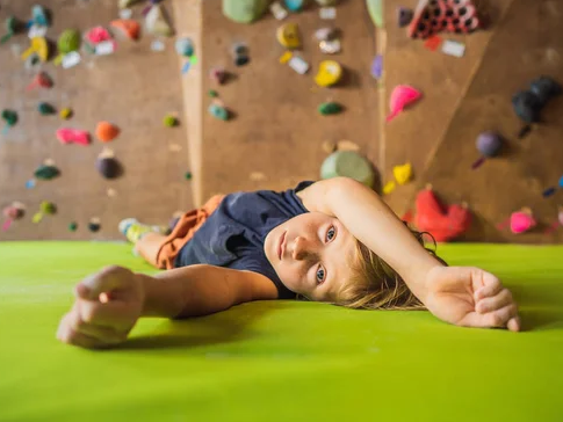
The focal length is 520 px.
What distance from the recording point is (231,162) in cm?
268

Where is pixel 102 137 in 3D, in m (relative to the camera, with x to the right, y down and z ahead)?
(-1.00, -0.41, 2.86)

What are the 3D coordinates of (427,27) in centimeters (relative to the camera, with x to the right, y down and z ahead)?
(67, -84, 237)

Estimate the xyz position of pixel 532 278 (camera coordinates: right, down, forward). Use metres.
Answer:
(0.59, 0.16, 1.23)

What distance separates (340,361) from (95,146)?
8.70ft

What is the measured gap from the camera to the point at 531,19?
232cm

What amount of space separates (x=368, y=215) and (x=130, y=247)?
1.74 meters

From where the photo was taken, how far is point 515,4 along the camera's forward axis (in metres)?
2.32

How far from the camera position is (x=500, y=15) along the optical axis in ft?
7.64

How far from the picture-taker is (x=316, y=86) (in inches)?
103

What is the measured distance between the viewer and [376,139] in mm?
2530

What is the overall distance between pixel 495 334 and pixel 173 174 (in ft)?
7.66

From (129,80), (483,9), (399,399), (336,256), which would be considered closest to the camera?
(399,399)

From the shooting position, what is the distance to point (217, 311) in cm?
83

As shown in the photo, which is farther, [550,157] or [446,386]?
[550,157]

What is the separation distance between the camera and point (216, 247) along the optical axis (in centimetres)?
120

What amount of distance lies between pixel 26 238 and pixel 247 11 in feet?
5.90

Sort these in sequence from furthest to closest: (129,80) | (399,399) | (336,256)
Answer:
(129,80), (336,256), (399,399)

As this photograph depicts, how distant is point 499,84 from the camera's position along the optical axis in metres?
2.35

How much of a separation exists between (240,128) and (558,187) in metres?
1.52

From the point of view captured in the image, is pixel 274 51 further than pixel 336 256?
Yes

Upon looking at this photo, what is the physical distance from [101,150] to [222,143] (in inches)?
29.1

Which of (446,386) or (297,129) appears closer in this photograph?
(446,386)
